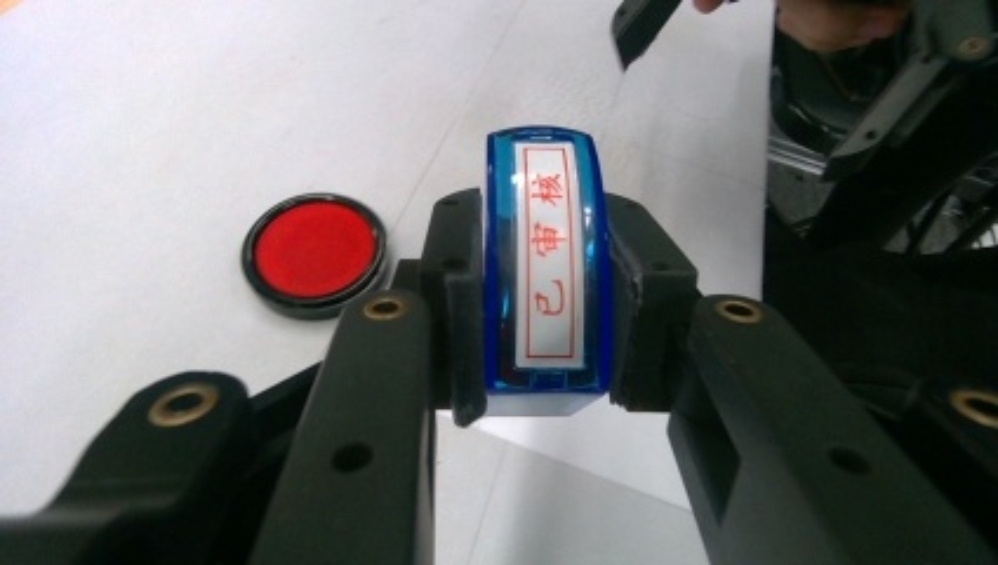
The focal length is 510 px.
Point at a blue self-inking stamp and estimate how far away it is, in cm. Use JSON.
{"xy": [549, 300], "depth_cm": 9.6}
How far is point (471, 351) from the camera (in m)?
0.091
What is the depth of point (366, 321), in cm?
7.7
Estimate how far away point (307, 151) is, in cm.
29.4
